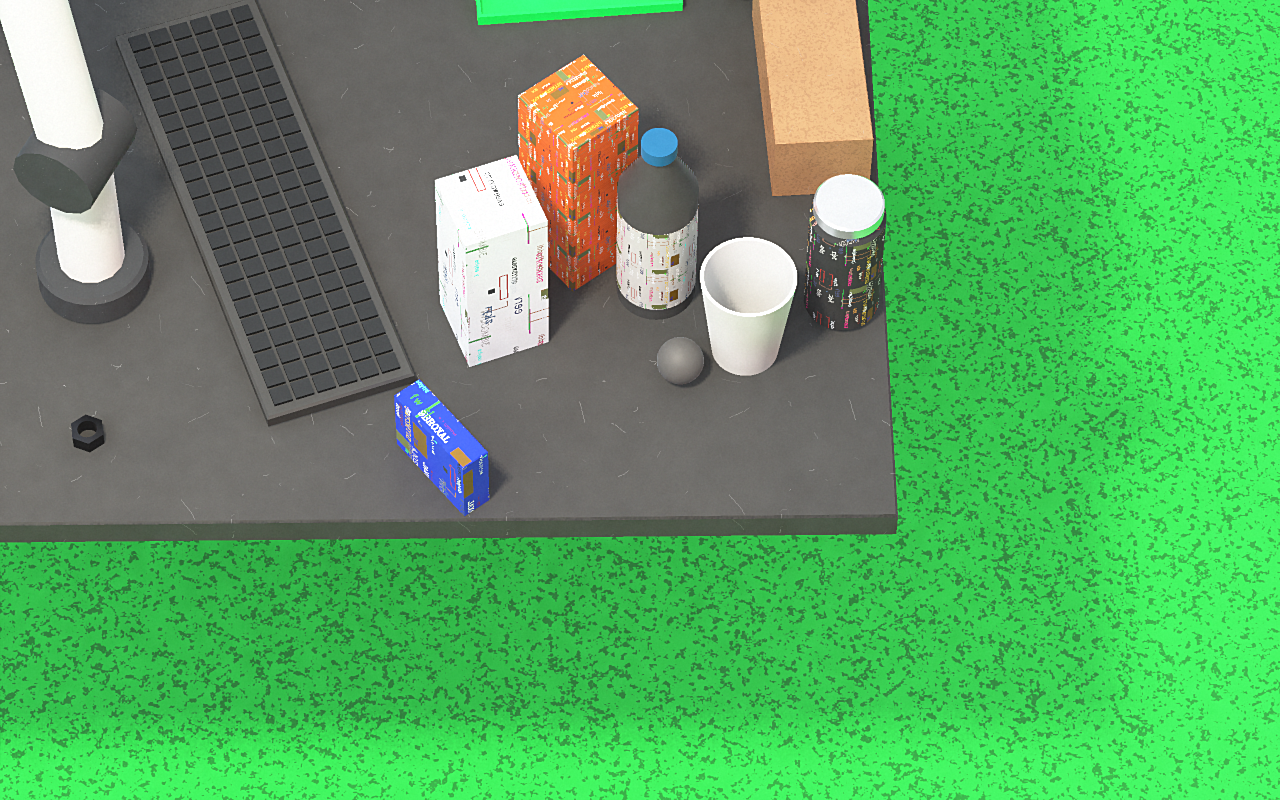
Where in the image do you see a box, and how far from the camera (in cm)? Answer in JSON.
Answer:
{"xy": [577, 164], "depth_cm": 379.5}

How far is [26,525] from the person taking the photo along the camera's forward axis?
380.5cm

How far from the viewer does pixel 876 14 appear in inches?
196.37

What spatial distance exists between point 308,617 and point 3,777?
340 millimetres

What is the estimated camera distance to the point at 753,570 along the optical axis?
4.591 meters

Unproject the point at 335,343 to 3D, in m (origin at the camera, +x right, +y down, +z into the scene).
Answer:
(-0.257, -0.048, 3.887)

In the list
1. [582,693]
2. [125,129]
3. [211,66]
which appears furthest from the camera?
[582,693]

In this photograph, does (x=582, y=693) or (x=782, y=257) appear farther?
(x=582, y=693)

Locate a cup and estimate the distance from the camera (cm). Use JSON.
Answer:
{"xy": [747, 302], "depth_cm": 390.3}

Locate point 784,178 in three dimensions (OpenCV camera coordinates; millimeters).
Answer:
(125, -191, 3978)

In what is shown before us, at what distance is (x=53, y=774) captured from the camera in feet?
14.608

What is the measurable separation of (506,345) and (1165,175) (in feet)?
3.942

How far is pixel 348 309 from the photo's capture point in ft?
12.818

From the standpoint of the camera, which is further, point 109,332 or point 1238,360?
point 1238,360

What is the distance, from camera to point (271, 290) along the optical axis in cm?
392.1

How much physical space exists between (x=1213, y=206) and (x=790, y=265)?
3.699 ft

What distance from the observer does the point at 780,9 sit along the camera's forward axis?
13.183ft

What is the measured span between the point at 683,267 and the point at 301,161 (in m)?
0.363

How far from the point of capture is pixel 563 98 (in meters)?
3.803
